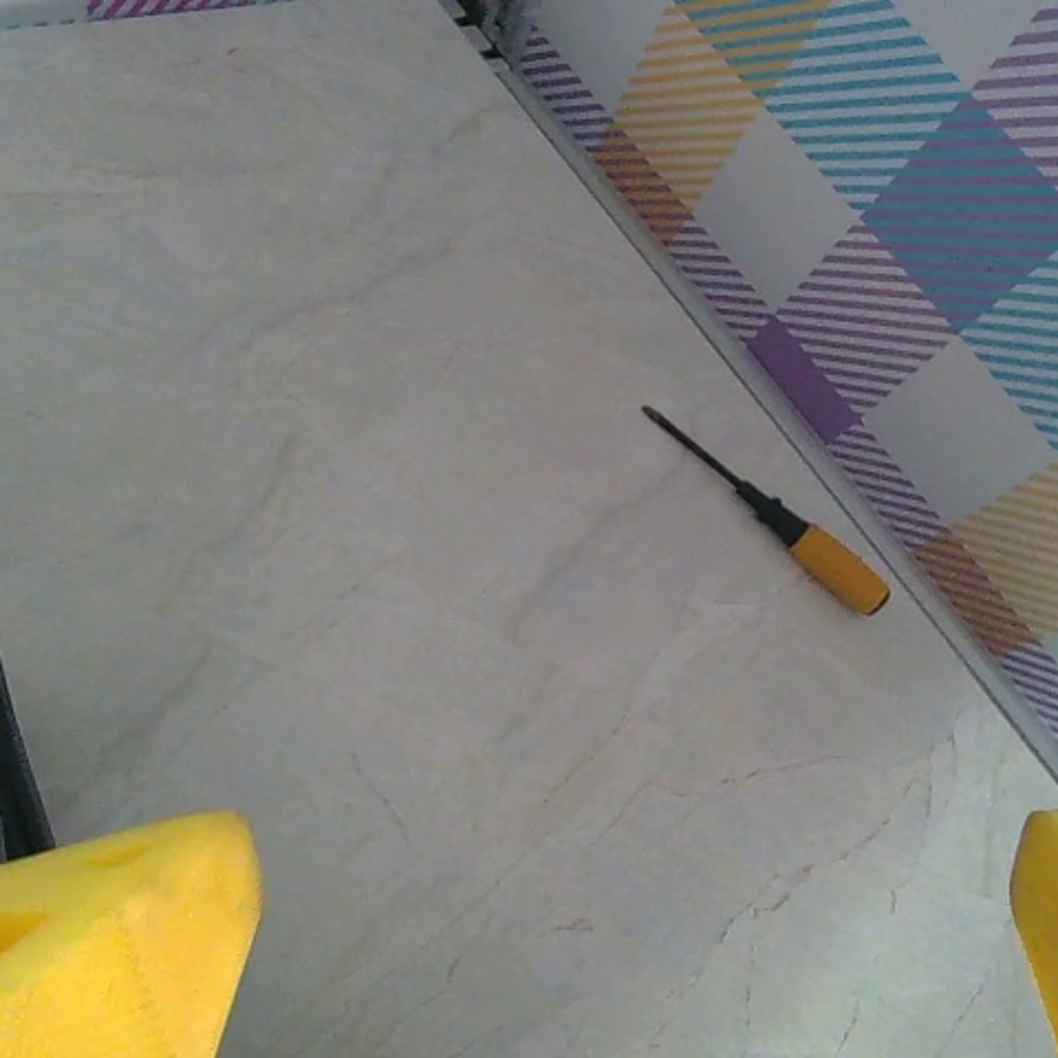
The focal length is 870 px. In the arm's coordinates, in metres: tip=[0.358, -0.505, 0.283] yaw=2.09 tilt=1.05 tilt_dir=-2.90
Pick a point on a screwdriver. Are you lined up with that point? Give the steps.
Screwdriver: at (814, 549)
Where the gripper would land if it went straight down: (316, 984)
Error right in the picture ≈ 0.210 m
Error up in the picture ≈ 0.202 m
Picture right, in the arm's axes = (cos(yaw), sin(yaw)) = (cos(2.09), sin(2.09)) = (-0.496, 0.868)
Picture up, in the arm's axes = (-sin(yaw), cos(yaw)) = (-0.868, -0.496)
Move = error right × picture right + error up × picture up = 0.210 × (-0.496, 0.868) + 0.202 × (-0.868, -0.496) = (-0.279, 0.082) m
Target = tip + move = (0.358, -0.505) + (-0.279, 0.082) = (0.079, -0.423) m
Length of the move = √((-0.279)² + 0.082²) = 0.291 m
Lined up (within 0.02 m)? 0.291 ≥ 0.02, so no
